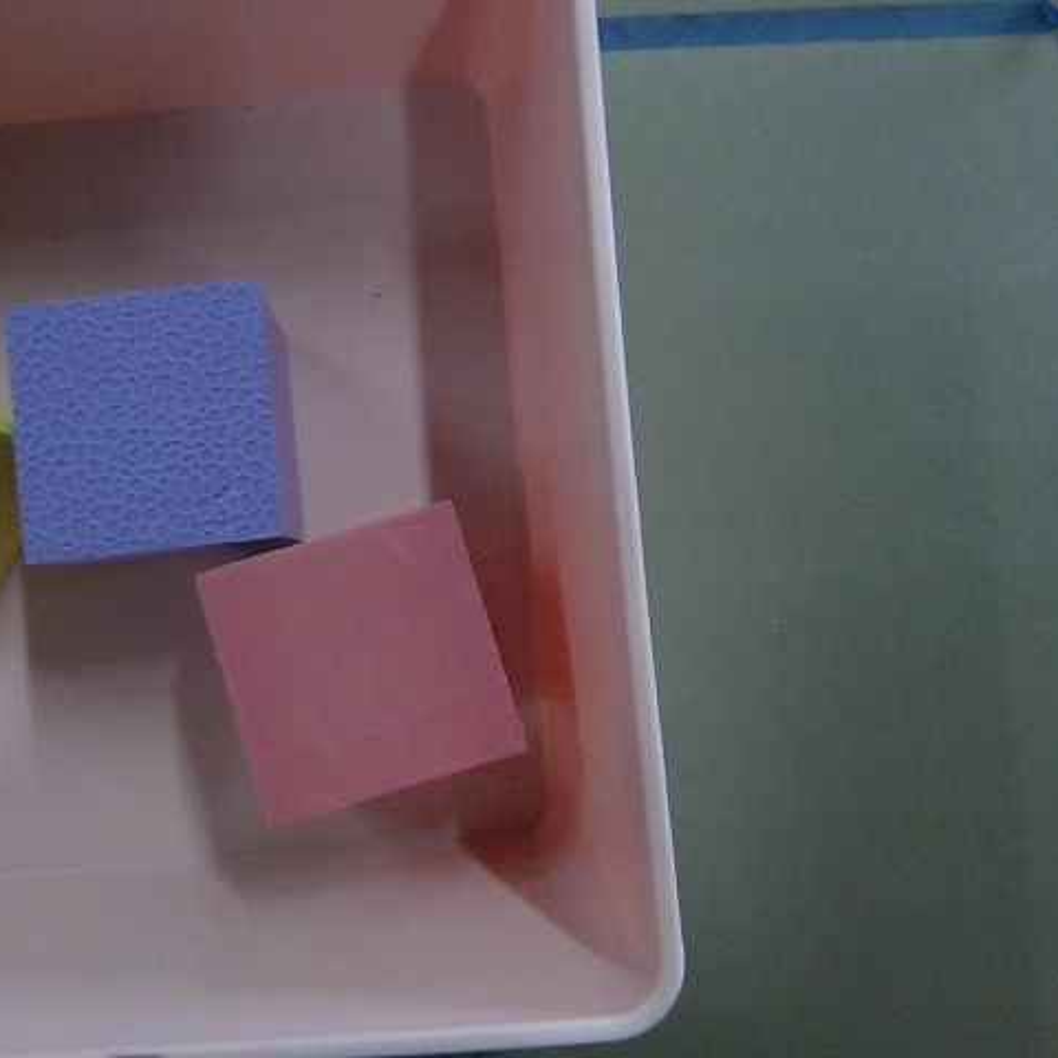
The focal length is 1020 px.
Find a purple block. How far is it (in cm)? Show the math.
Pixel: (153, 419)
Opposite edges: (139, 295), (164, 549)
Span in the image = √((164 - 139)² + (549 - 295)²) = 255 px
Actual span ≈ 6.0 cm
Distance = focal length × actual span / span in the image = 1020 × 6.0 / 255 = 24.0 cm
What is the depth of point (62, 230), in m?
0.30
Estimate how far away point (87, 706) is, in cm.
29.7
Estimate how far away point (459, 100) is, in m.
0.30
